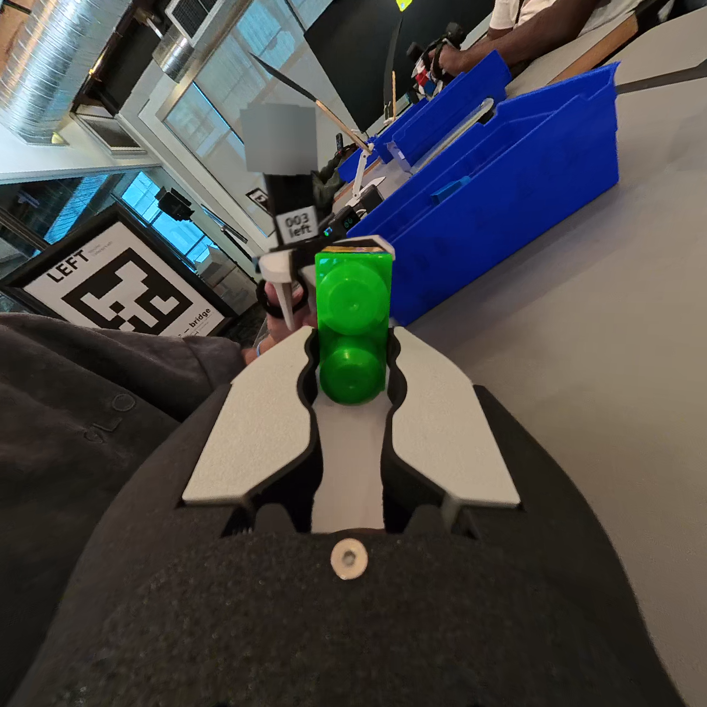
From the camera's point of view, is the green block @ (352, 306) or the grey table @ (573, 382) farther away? grey table
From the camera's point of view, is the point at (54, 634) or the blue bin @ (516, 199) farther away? blue bin @ (516, 199)
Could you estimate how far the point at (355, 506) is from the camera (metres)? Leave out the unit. 0.246
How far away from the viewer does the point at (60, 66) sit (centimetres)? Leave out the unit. 236.6
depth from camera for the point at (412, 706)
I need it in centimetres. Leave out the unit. 3.6
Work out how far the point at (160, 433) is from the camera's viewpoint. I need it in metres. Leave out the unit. 0.358
